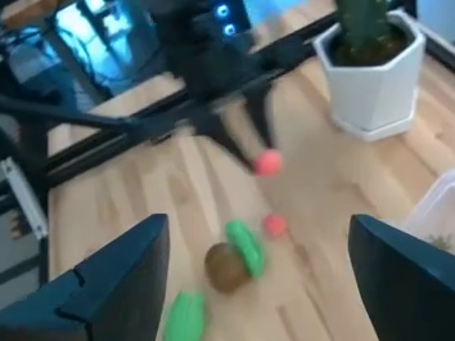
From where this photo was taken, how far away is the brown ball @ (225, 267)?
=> 52.9 cm
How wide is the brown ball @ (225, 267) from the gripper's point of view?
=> 4.7 cm
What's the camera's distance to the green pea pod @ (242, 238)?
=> 56.5 cm
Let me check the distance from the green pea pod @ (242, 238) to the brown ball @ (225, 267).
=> 5.2 cm
